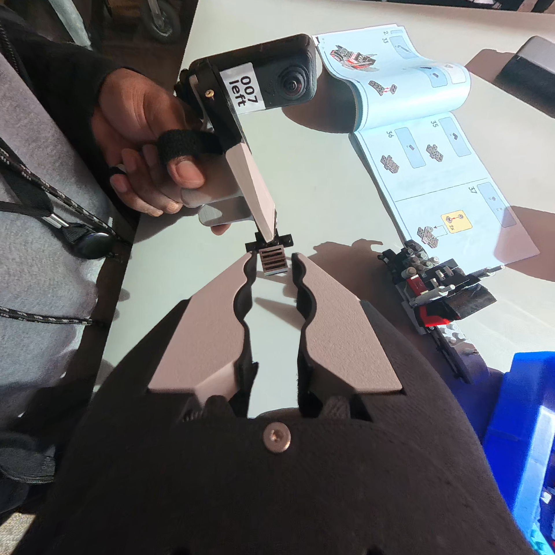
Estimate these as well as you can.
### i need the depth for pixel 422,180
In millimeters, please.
About 260 mm

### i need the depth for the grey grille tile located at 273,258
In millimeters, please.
About 151 mm

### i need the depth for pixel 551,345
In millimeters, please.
About 212 mm

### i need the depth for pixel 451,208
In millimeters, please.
About 250 mm

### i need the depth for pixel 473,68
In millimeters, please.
About 312 mm

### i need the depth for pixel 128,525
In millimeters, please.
About 39 mm

